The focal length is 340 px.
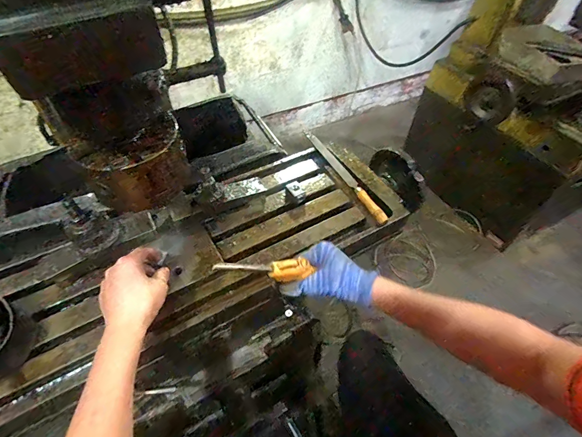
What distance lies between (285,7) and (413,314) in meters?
1.55

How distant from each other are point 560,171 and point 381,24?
123.7 centimetres

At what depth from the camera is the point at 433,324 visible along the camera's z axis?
42.9cm

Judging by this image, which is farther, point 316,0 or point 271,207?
point 316,0

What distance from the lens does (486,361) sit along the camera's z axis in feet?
1.33

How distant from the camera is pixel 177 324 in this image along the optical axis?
0.48 meters

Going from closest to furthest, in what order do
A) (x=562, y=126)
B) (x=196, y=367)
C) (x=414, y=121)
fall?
(x=196, y=367)
(x=562, y=126)
(x=414, y=121)

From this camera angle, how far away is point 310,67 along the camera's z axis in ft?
6.12

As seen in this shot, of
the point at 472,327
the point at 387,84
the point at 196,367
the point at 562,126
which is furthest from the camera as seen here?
the point at 387,84

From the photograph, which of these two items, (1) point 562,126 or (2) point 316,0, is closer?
(1) point 562,126

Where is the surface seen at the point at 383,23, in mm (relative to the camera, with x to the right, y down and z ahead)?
(530, -1123, 1902)

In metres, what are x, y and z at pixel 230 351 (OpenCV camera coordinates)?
(-0.106, 0.233, 0.606)

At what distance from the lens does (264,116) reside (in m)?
1.96

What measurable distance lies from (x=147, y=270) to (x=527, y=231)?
160.3 cm

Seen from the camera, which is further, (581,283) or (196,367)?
(581,283)

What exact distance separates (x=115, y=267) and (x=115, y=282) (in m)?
0.02

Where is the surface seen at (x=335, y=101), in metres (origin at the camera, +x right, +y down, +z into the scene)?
(0.284, -0.754, 2.146)

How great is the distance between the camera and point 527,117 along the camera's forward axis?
1.20m

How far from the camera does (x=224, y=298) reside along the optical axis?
1.707 feet

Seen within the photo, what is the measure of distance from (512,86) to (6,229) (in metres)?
1.29

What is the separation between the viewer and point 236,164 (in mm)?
657

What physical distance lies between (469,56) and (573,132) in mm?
530

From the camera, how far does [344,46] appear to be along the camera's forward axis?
183.6 cm
